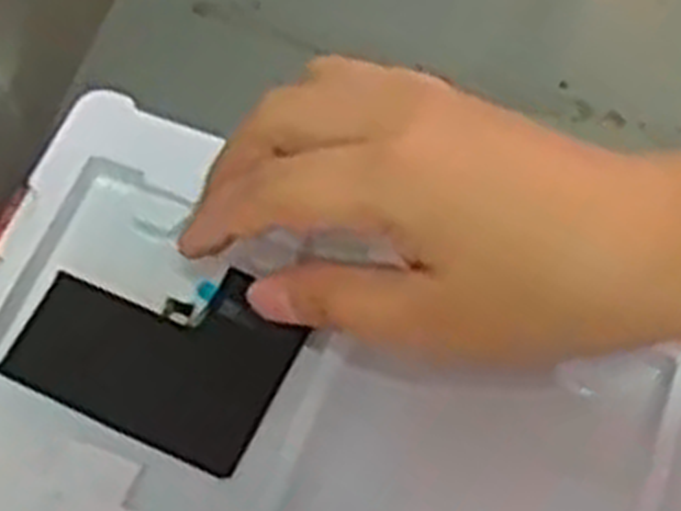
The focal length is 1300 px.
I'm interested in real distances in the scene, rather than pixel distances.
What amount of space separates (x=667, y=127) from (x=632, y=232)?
883mm

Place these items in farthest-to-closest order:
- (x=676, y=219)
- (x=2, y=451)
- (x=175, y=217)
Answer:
(x=175, y=217) → (x=2, y=451) → (x=676, y=219)

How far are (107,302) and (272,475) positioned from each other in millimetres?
75

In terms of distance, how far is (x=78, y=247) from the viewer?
406mm

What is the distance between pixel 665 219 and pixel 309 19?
0.901 meters

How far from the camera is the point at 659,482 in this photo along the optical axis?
377 mm

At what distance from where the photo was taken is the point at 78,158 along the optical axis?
414 mm

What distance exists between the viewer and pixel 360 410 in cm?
38.2

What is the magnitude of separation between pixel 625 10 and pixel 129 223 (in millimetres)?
896

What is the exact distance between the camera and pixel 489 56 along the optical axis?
3.873ft

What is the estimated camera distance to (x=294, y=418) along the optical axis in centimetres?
38.1

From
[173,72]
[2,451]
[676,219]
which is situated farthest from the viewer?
[173,72]

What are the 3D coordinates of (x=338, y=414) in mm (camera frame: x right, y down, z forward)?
(0, 46, 381)

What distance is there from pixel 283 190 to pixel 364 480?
0.088m

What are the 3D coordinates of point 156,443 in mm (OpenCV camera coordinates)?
(-53, 54, 380)

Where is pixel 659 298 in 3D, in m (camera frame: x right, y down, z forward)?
(0.080, 0.011, 0.322)

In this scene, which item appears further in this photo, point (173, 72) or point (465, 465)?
point (173, 72)

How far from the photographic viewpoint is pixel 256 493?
37.0cm

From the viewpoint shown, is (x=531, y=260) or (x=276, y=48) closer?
(x=531, y=260)

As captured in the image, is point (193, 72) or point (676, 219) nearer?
point (676, 219)

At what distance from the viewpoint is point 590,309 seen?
32.4 centimetres

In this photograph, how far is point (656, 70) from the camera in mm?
1183

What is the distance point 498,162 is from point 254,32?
88.3 cm
